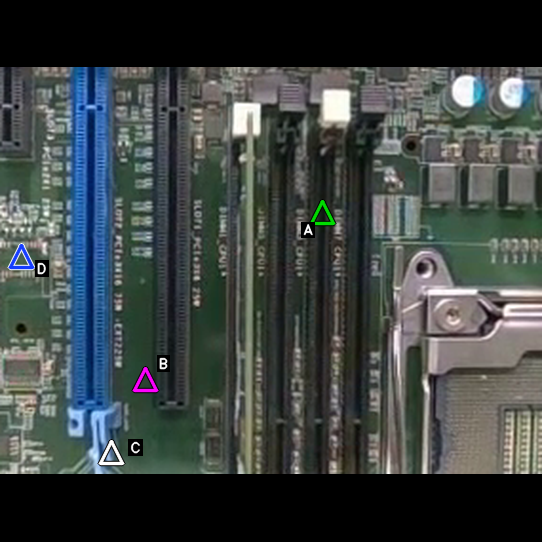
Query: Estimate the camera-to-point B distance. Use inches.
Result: 7.7 inches
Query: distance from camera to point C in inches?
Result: 7.5 inches
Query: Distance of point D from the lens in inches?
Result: 7.7 inches
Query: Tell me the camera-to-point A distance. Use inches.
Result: 7.9 inches
